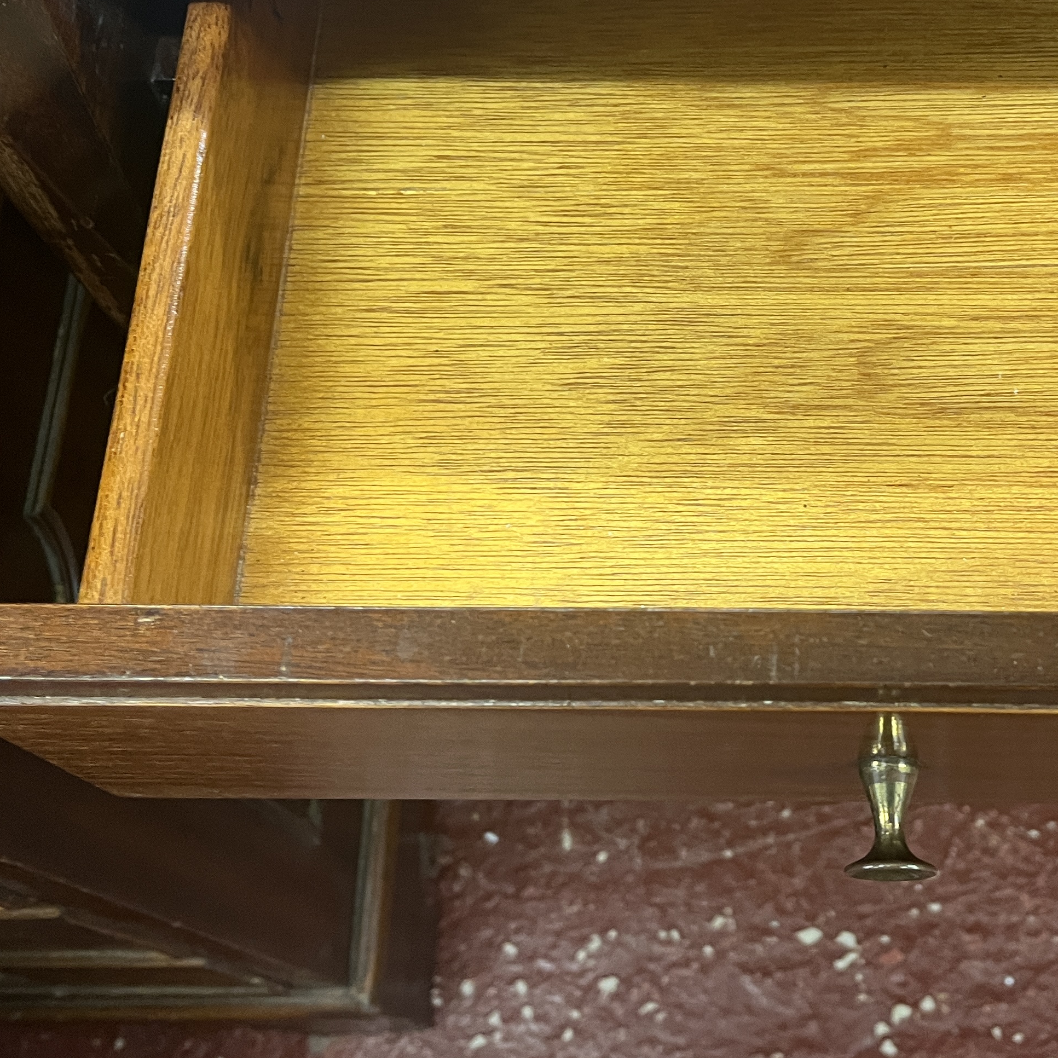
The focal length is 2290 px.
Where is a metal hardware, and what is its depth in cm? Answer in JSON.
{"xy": [890, 807], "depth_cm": 56.9}
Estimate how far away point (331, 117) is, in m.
0.695
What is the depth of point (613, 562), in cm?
62.5
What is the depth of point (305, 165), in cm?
68.4
